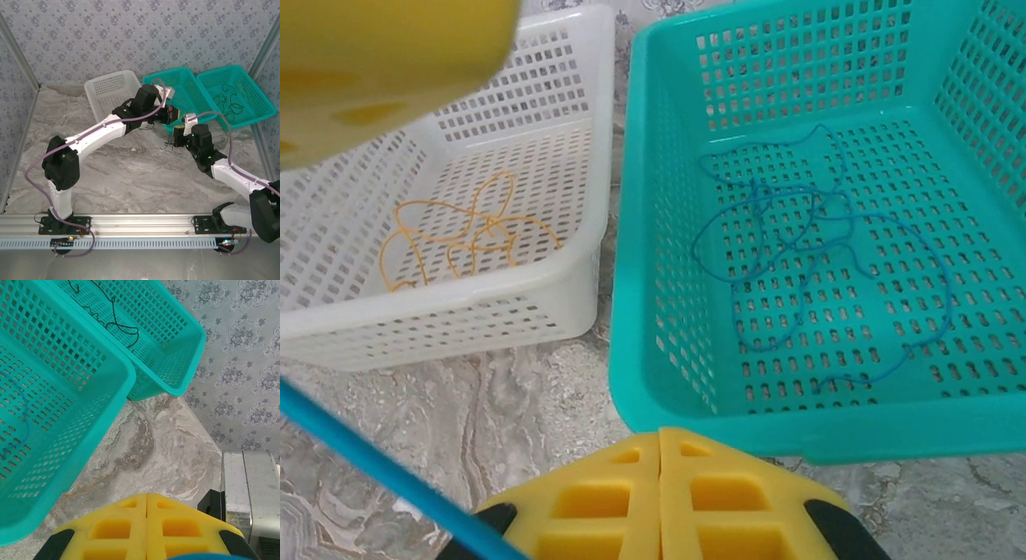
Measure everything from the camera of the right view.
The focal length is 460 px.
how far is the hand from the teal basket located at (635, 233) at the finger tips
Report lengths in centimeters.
The gap is 12.8 cm.
